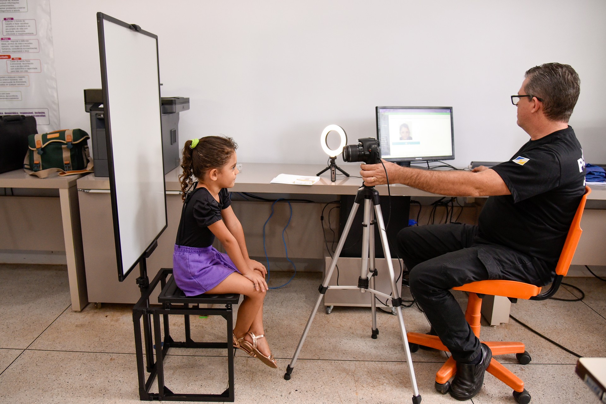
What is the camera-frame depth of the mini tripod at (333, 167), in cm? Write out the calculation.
Edges: (330, 160), (349, 176)
Physical size across the line of sight: about 13.7 cm
Apparent size = sqrt((349 - 330)^2 + (176 - 160)^2) = 25 px
Focal length: about 430 px
Distance from the camera = focal length * physical size / apparent size = 430 * 13.7 / 25 = 235.6 cm
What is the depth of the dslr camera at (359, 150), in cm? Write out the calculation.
Edges: (342, 150), (380, 150)
Physical size across the line of sight: about 15.2 cm
Apparent size = 380 - 342 = 38 px
Distance from the camera = focal length * physical size / apparent size = 430 * 15.2 / 38 = 172.0 cm
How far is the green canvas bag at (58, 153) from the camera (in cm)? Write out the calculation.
Edges: (23, 166), (92, 158)
Physical size across the line of sight: about 38.0 cm
Apparent size = sqrt((92 - 23)^2 + (166 - 158)^2) = 69 px
Distance from the camera = focal length * physical size / apparent size = 430 * 38.0 / 69 = 236.8 cm
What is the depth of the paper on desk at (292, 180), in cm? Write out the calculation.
Edges: (273, 178), (317, 181)
Physical size across the line of sight: about 23.1 cm
Apparent size = sqrt((317 - 273)^2 + (181 - 178)^2) = 44 px
Distance from the camera = focal length * physical size / apparent size = 430 * 23.1 / 44 = 225.8 cm
